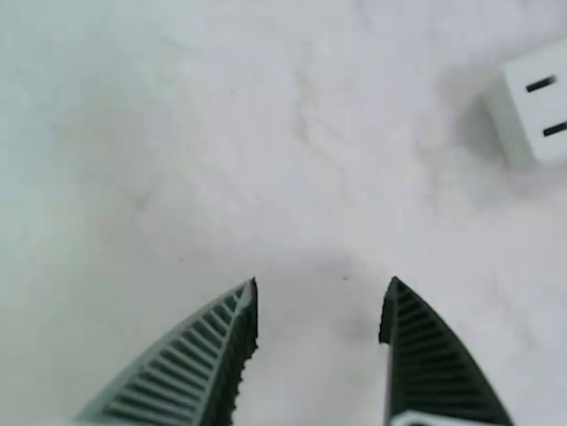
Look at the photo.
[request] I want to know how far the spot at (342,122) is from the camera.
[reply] 14.3 cm
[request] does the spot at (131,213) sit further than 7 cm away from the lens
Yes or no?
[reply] Yes
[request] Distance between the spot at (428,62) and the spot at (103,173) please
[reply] 12.4 cm
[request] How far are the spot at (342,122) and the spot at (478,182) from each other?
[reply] 4.6 cm
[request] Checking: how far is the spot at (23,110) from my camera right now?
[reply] 17.9 cm
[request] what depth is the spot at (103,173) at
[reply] 16.9 cm
